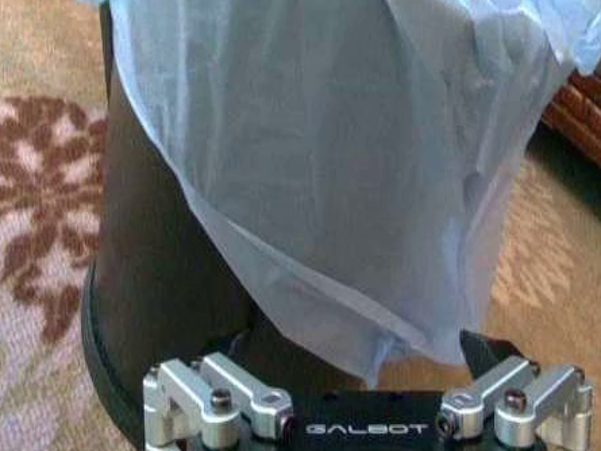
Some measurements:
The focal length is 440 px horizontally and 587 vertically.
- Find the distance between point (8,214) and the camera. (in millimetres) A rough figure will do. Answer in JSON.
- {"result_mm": 353}
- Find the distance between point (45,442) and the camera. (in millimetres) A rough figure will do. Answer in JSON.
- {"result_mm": 275}
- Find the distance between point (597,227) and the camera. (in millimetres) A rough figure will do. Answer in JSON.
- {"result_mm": 689}
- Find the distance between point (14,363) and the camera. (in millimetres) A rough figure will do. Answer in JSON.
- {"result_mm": 294}
